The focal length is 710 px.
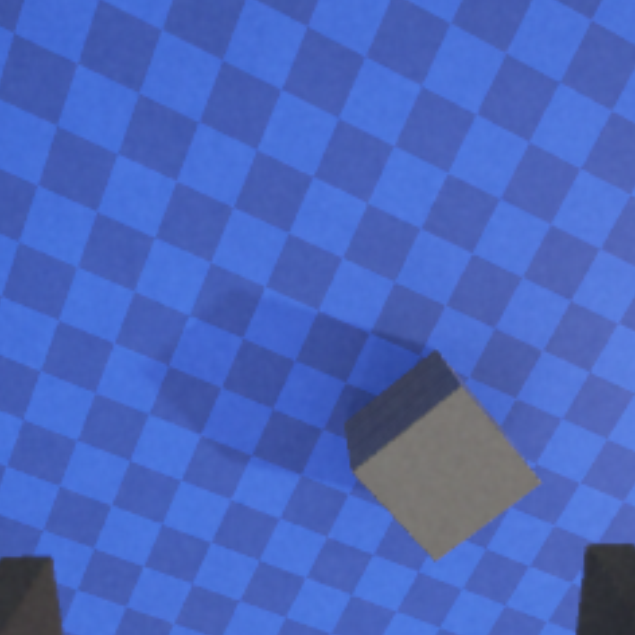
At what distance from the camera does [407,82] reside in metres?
0.216

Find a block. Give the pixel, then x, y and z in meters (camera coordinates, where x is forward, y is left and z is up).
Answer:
(437,456), at (0.199, -0.034, -0.040)

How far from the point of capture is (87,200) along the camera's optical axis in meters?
0.222

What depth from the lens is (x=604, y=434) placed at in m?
0.241

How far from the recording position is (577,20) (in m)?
0.213

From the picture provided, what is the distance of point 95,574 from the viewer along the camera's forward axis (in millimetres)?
250

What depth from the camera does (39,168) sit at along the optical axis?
220mm

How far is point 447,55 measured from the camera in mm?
215

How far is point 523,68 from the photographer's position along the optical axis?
0.709ft
